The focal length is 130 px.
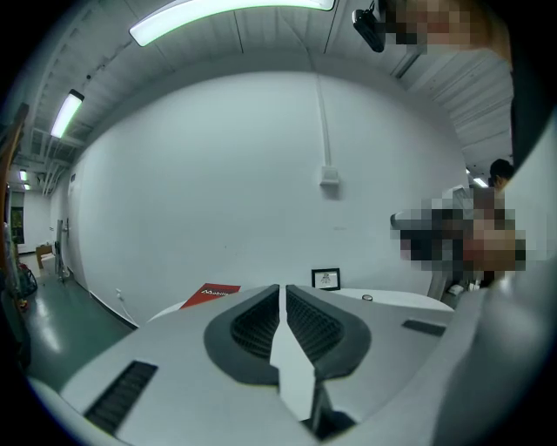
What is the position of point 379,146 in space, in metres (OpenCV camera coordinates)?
(0.615, -0.468, 0.636)

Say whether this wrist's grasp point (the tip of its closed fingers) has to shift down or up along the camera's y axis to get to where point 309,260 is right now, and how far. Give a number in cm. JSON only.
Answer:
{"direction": "down", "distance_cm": 14.1}

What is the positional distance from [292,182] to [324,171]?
0.163 m

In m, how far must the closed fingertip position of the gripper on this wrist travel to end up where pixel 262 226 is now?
0.544

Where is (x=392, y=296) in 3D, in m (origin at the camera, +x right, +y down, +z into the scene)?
(0.547, 0.362, 0.469)

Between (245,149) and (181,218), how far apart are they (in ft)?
1.717

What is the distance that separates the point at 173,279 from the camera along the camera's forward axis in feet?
2.126

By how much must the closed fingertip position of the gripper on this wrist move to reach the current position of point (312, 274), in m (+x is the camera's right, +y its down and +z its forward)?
(0.159, 0.214, 0.518)

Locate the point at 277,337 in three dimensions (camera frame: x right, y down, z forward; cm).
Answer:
(-0.8, 36.4, 33.5)

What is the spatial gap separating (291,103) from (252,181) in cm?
55.1

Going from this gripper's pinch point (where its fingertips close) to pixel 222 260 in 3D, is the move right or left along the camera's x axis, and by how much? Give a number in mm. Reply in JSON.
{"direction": "left", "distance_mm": 311}

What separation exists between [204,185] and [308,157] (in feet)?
1.873

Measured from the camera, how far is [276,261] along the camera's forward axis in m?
0.648

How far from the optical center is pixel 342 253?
64.8 cm

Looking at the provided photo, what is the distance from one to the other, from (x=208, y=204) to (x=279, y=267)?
1.638 feet

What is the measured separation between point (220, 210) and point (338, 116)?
0.879 metres

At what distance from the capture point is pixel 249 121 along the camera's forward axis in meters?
0.634

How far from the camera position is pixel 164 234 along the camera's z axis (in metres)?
0.644

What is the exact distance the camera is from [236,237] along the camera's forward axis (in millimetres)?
646

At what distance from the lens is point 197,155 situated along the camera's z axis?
637 millimetres

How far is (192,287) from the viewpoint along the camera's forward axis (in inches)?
25.54

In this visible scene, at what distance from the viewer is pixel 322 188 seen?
64.2 centimetres
